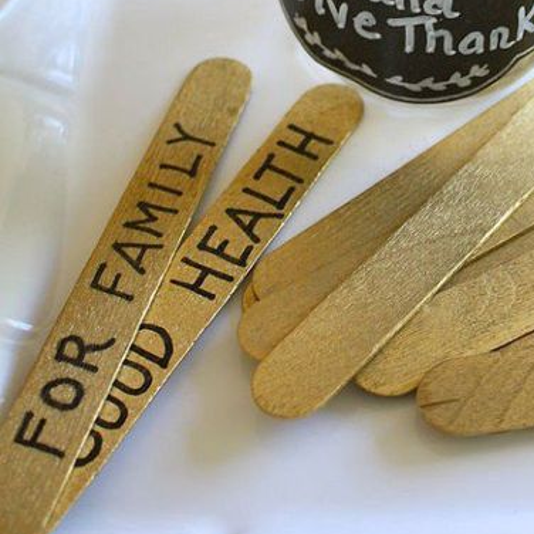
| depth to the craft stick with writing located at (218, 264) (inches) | 18.6 |
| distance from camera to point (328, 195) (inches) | 19.7 |
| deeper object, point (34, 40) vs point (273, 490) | point (34, 40) |
